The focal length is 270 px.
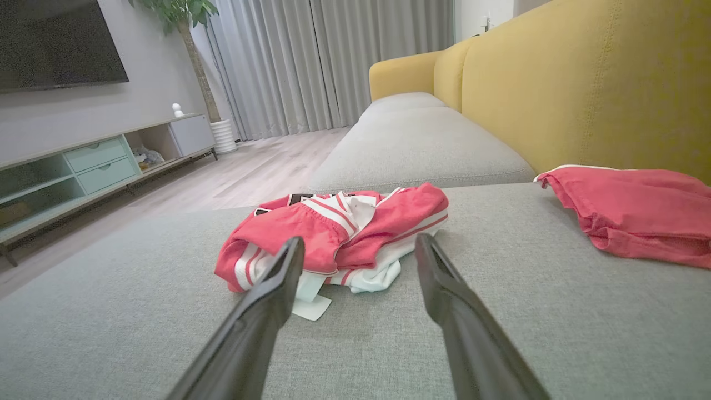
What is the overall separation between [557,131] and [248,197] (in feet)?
5.211

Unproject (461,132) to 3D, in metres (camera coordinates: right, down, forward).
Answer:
(0.316, -0.270, 0.820)

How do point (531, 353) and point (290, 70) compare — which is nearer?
point (531, 353)

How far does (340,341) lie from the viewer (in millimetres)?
207

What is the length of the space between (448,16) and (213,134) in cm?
288.3

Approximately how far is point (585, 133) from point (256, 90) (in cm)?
390.2

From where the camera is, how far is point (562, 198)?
292 millimetres

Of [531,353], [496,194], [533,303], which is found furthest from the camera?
[496,194]

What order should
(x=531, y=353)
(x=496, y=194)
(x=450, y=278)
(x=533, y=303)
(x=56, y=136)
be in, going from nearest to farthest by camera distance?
(x=450, y=278) < (x=531, y=353) < (x=533, y=303) < (x=496, y=194) < (x=56, y=136)

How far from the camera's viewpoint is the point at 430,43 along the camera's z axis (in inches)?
122.92

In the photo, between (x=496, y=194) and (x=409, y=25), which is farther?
(x=409, y=25)

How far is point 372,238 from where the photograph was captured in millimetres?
254

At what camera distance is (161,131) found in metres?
2.387

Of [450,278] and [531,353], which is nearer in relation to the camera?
[450,278]

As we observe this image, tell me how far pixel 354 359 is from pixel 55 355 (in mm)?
294

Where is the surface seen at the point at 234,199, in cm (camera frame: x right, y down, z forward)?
(-76.1, -14.2, 171.5)

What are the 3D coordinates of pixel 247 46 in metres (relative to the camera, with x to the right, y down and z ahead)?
(-1.357, -2.193, 3.375)

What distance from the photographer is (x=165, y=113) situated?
8.729ft

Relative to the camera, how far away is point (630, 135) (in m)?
0.453

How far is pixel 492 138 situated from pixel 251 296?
0.847 metres

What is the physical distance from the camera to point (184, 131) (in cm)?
250.3

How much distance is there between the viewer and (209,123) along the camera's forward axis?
9.448 feet

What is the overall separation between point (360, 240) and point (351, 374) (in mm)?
110
